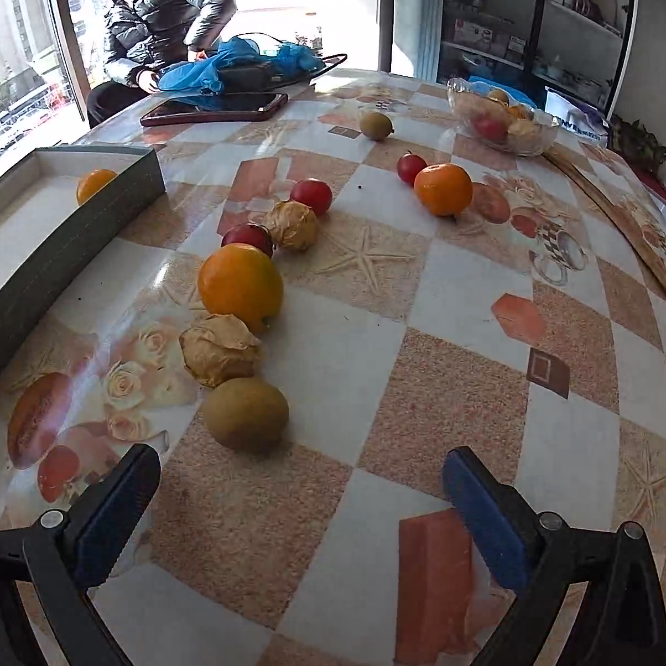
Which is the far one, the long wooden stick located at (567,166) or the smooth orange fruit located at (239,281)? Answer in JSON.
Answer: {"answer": "long wooden stick"}
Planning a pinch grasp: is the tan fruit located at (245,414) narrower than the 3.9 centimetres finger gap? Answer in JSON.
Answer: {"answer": true}
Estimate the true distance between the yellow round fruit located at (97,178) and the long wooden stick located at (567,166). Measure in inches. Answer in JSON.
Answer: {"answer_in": 17}
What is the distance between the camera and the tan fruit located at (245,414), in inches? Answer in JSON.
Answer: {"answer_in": 4}
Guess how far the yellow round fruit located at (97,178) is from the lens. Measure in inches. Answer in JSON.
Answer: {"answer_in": 7}
